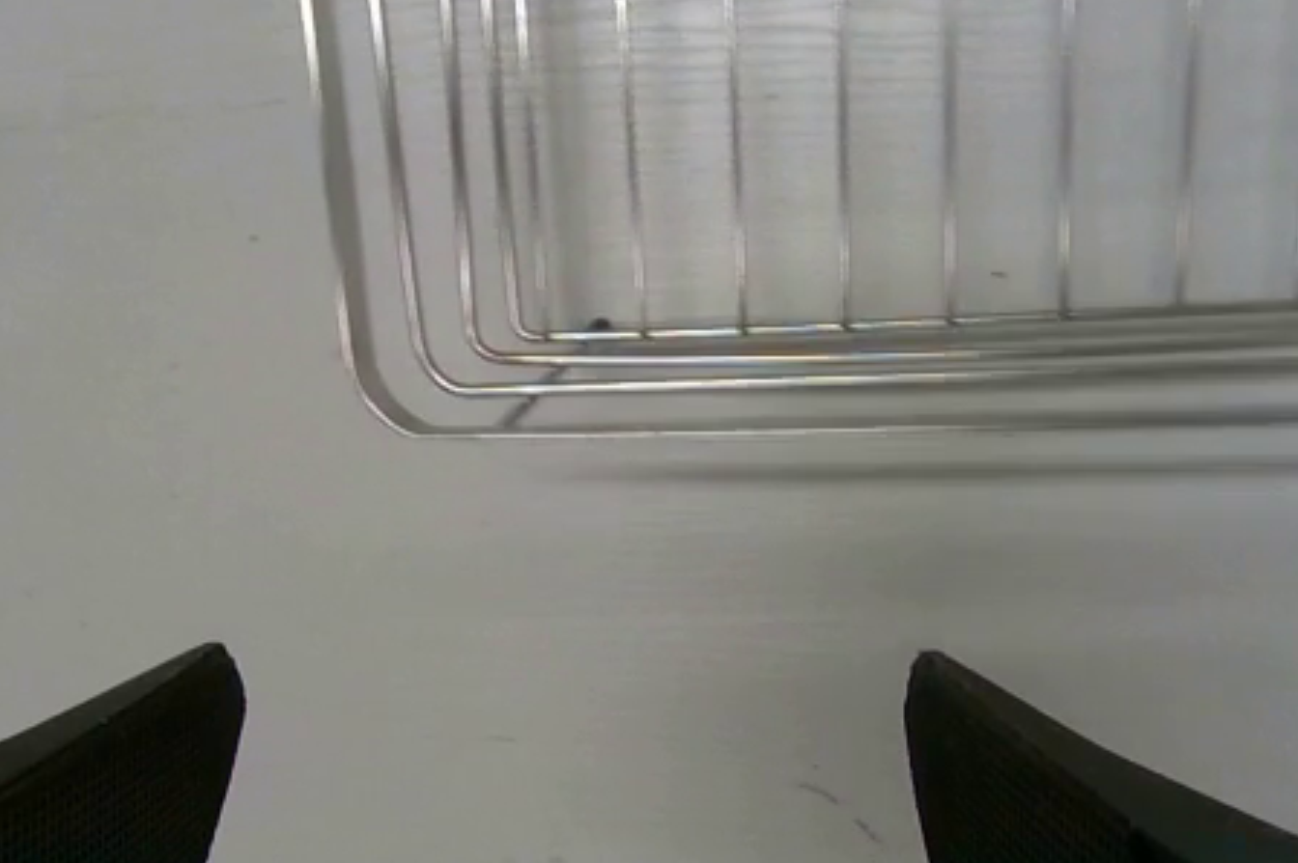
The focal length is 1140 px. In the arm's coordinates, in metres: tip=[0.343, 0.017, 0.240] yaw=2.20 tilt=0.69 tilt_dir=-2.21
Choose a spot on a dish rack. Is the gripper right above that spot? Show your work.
Dish rack: pixel (731, 131)
Where the gripper would land: (775, 442)
Offset right in the picture ≈ -0.016 m
Offset up in the picture ≈ 0.095 m
Picture right, in the arm's axes = (cos(yaw), sin(yaw)) = (cos(2.20), sin(2.20)) = (-0.589, 0.808)
Picture up, in the arm's axes = (-sin(yaw), cos(yaw)) = (-0.808, -0.589)
Move = offset right · picture right + offset up · picture up = -0.016 · (-0.589, 0.808) + 0.095 · (-0.808, -0.589) = (-0.067, -0.069) m
New position = tip + move = (0.343, 0.017) + (-0.067, -0.069) = (0.276, -0.052) m
Distance to move = √((-0.067)² + (-0.069)²) = 0.096 m
Lined up (within 0.02 m)? 0.096 ≥ 0.02, so no
